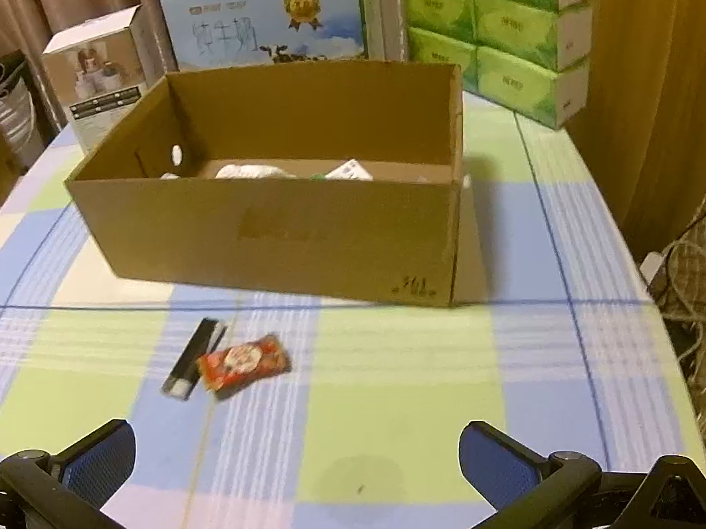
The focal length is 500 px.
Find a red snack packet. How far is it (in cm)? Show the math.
Pixel: (226, 369)
Edges: (203, 380), (283, 348)
Apparent size = sqrt((283 - 203)^2 + (380 - 348)^2) = 86 px
Physical size ≈ 6.9 cm
Depth = focal length * physical size / apparent size = 500 * 6.9 / 86 = 40.1 cm
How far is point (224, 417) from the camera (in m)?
0.38
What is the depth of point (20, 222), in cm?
61.2
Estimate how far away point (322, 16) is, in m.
0.53
